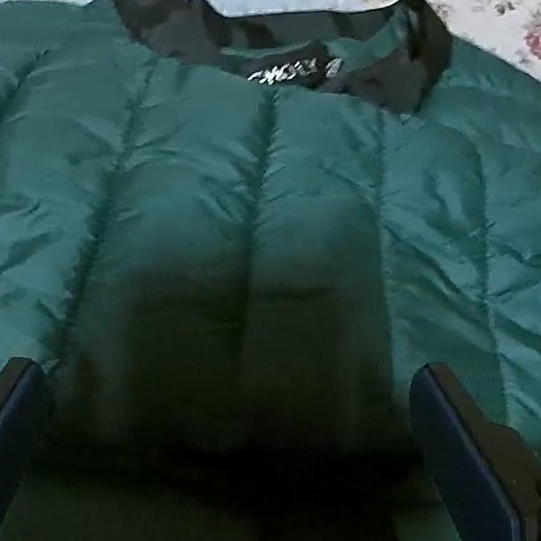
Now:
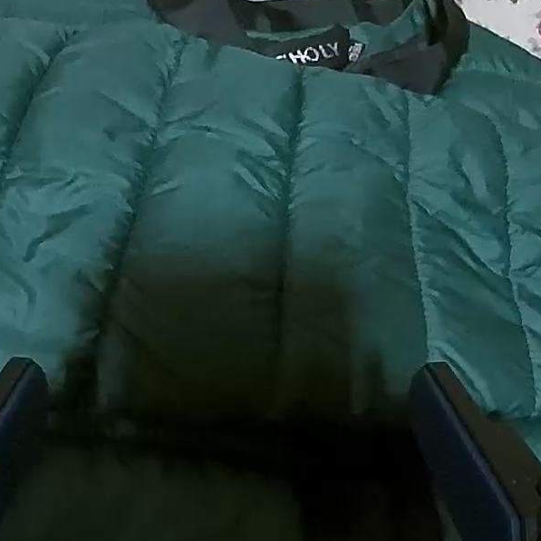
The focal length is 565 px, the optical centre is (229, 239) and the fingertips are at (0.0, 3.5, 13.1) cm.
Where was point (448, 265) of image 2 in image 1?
[419, 292]
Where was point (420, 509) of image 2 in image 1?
out of view
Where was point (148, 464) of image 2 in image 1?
[106, 492]
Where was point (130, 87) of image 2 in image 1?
[97, 111]
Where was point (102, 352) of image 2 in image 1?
[62, 381]
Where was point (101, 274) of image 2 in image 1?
[60, 303]
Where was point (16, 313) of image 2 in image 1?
out of view
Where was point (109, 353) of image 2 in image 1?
[69, 382]
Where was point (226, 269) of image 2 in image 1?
[187, 300]
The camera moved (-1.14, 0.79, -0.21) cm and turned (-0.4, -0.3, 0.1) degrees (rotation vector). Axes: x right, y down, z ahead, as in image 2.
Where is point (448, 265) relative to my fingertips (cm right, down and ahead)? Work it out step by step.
Same point in image 1: (419, 292)
Lens distortion: too large to triangulate
Depth ≈ 19.6 cm
Right of the camera ≈ 8.0 cm
Down from the camera ≈ 0.9 cm
Offset = (right, down, depth) − fingertips = (8.0, 0.9, 19.6) − (0.0, 3.5, 13.1) = (8.0, -2.6, 6.5) cm
Between the fingers? no
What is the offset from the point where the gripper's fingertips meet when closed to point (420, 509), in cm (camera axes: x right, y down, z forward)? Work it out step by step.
Same point in image 1: out of view, so can't triangulate
Depth ≈ 15.2 cm
Right of the camera ≈ 5.8 cm
Down from the camera ≈ 8.3 cm
Offset = (right, down, depth) − fingertips = (5.8, 8.3, 15.2) − (0.0, 3.5, 13.1) = (5.8, 4.8, 2.1) cm
Between the fingers? no
